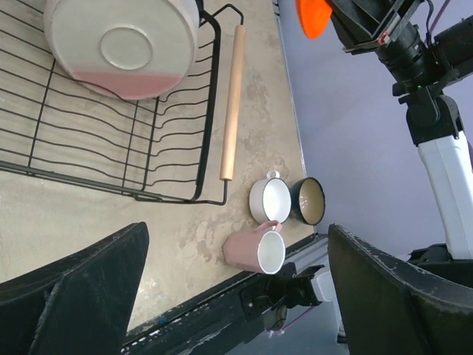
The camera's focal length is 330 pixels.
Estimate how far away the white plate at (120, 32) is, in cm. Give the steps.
Real size: about 19.9 cm
Edges: (49, 45), (196, 45)
Apparent size = 196 - 49 = 147 px
Distance from the camera = focal length * real size / apparent size = 330 * 19.9 / 147 = 44.7 cm
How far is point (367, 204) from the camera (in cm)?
89.3
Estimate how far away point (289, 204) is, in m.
0.785
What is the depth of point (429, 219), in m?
0.790
